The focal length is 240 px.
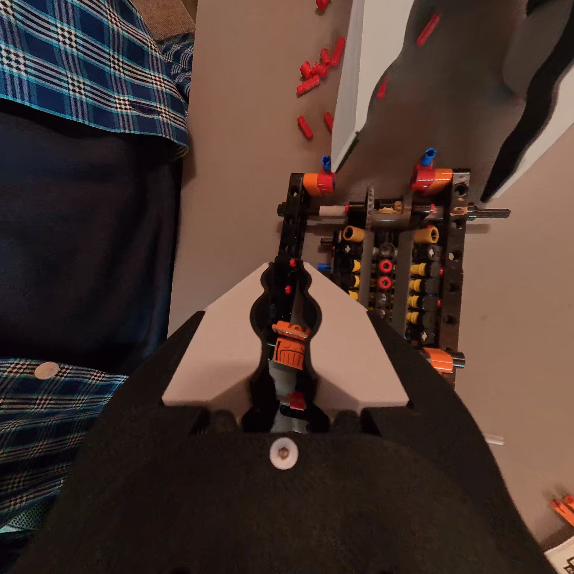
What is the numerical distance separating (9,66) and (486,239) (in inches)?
9.63

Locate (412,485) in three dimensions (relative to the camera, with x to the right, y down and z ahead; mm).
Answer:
(24, 37, 45)

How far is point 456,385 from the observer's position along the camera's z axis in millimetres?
140

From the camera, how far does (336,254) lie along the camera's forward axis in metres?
0.133

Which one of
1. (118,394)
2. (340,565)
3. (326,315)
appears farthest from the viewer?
(326,315)

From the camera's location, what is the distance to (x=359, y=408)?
0.204 feet

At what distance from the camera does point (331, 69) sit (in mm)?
157

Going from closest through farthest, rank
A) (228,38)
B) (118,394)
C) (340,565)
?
1. (340,565)
2. (118,394)
3. (228,38)

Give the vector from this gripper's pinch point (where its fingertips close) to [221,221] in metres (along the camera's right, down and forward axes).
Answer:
(-0.050, -0.034, 0.027)

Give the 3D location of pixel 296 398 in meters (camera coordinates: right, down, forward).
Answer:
(0.005, 0.064, 0.138)

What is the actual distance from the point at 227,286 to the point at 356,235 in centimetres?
10.1

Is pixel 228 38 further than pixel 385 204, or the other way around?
pixel 228 38

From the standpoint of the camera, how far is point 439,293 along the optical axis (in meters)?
0.120

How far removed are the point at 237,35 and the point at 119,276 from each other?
19.1 centimetres

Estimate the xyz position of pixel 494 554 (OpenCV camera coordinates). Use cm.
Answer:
(3.3, 4.2, 3.8)

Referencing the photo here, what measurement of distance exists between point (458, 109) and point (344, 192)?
0.248 feet

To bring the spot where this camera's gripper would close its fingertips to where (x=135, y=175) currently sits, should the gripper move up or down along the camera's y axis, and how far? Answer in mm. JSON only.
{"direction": "up", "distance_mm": 57}

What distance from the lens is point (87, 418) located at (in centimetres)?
17.9

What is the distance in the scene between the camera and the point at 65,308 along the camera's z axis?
0.471ft

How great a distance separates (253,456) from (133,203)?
0.170m

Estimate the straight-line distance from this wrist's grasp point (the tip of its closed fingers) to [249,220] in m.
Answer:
0.048

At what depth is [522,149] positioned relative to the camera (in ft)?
0.343

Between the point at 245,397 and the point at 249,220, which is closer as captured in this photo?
the point at 245,397

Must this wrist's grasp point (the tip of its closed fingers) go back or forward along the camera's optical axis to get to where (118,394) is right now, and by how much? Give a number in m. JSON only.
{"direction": "back", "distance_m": 0.088}

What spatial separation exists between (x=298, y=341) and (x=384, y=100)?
0.156m

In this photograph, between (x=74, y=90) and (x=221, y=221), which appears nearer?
(x=74, y=90)

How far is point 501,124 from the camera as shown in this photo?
13.3 centimetres
